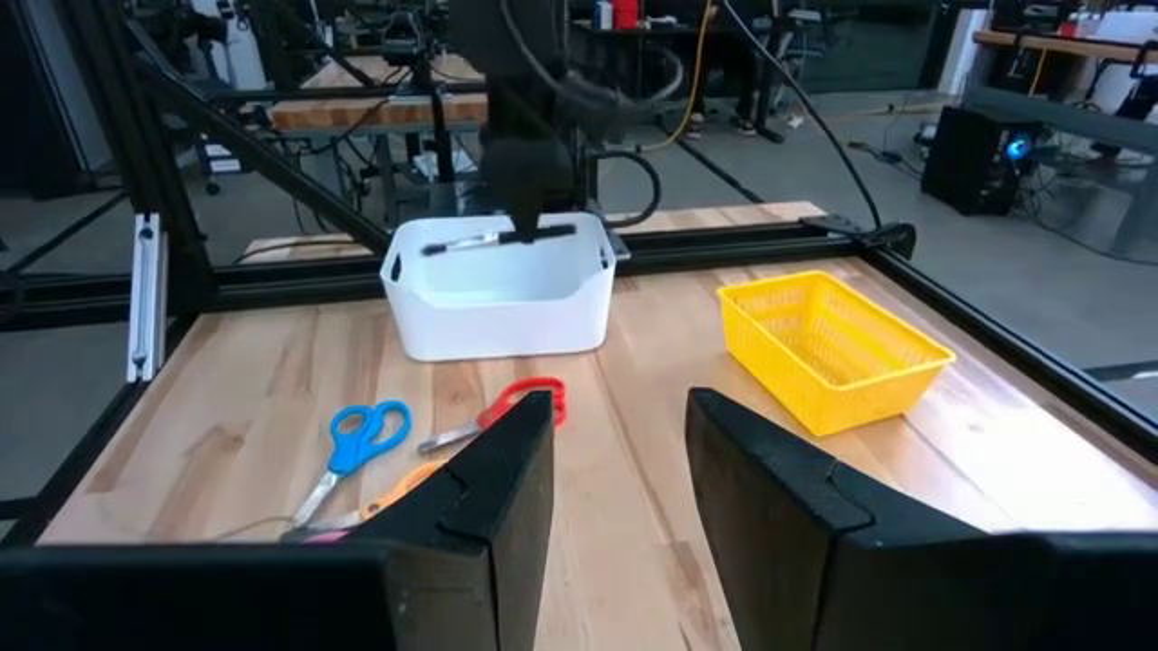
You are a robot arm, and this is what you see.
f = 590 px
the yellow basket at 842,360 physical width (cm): 15.8
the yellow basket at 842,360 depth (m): 0.499
